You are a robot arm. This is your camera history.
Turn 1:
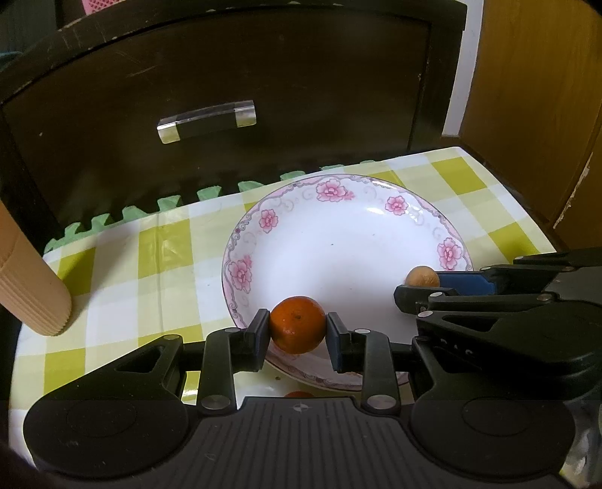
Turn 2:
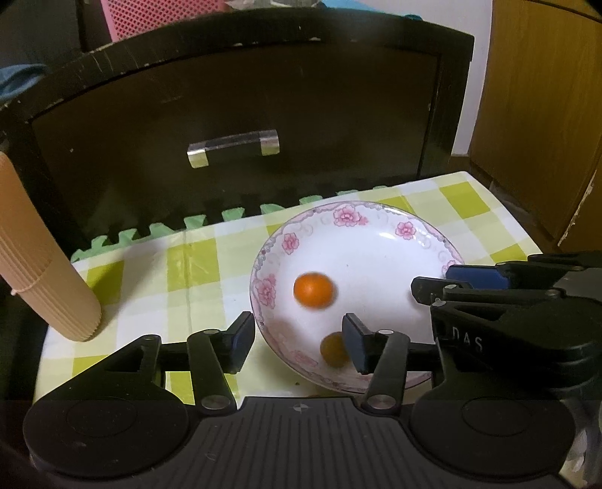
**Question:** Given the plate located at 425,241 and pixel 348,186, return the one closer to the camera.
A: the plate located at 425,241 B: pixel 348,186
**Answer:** A

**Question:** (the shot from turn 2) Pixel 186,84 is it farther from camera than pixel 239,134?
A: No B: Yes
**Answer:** A

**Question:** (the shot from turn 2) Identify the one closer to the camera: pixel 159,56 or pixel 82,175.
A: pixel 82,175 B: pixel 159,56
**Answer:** B

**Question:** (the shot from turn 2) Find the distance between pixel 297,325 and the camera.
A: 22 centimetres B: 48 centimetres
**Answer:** A

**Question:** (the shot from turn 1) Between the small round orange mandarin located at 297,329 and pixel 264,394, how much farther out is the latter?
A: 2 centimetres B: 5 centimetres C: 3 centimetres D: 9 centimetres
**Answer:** C

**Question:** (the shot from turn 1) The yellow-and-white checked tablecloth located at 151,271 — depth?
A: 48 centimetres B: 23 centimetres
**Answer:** B

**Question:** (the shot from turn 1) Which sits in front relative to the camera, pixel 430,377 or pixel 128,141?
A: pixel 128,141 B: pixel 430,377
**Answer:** B

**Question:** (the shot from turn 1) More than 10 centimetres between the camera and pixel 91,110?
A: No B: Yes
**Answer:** B

